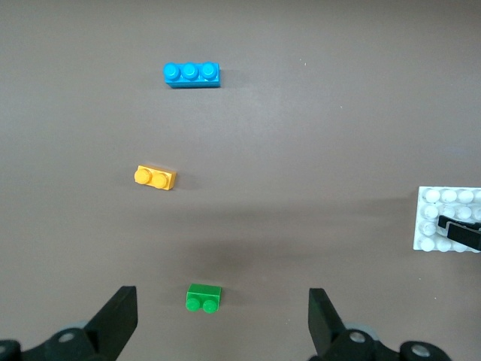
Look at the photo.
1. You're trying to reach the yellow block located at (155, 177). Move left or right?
My answer: left.
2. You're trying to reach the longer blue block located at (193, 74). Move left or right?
My answer: left.
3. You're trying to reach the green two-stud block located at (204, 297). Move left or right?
My answer: left.
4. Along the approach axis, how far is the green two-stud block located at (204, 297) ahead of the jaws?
36.8 centimetres ahead.
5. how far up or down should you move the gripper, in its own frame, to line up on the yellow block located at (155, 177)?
Roughly 4.3 centimetres up.
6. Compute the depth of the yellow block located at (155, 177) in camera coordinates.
51.4 centimetres from the camera.
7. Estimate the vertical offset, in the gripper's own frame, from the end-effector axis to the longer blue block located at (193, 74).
Move the gripper 21.7 centimetres up.
